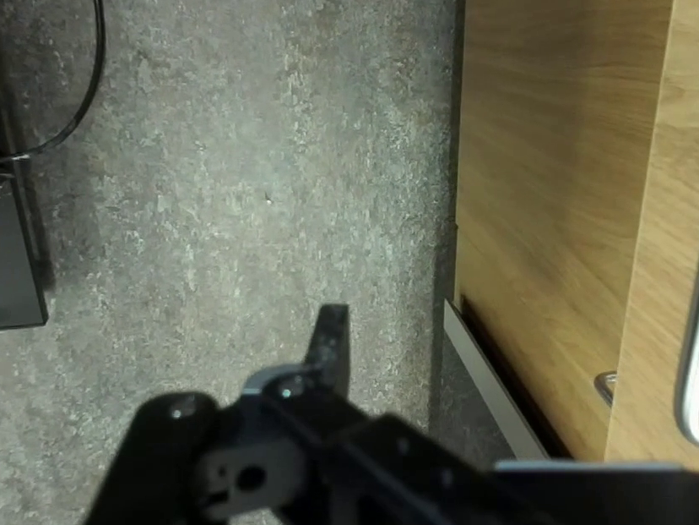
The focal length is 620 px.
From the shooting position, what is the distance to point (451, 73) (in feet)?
2.799

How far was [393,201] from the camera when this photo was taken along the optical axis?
91.4 cm

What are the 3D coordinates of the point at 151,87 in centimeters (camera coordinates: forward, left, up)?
(82.2, 25.7, 22.9)

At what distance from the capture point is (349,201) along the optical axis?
90.7 cm

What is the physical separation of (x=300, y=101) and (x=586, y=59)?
0.472m

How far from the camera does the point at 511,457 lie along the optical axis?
596mm

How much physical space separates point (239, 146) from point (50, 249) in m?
0.298

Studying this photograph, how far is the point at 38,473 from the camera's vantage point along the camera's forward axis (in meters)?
1.019

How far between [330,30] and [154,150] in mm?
286

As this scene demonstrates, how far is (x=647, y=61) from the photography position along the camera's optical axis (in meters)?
0.375

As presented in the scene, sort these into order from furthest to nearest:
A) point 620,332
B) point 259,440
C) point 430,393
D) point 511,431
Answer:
point 430,393, point 511,431, point 620,332, point 259,440

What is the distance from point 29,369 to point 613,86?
889 mm

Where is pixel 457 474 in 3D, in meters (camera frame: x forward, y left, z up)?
(0.086, -0.015, -0.030)

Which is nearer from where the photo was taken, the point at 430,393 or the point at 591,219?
the point at 591,219

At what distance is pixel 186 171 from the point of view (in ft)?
2.844

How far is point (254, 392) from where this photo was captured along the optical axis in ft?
0.392

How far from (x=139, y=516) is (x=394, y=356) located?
94.0 cm

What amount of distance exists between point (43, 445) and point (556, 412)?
2.681ft

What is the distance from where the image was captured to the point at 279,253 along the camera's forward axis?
925mm

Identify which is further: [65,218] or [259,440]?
[65,218]

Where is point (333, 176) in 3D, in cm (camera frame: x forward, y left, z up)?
(89.1, 2.2, 12.4)

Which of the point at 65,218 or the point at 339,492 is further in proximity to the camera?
the point at 65,218

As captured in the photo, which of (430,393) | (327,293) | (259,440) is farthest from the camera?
(430,393)
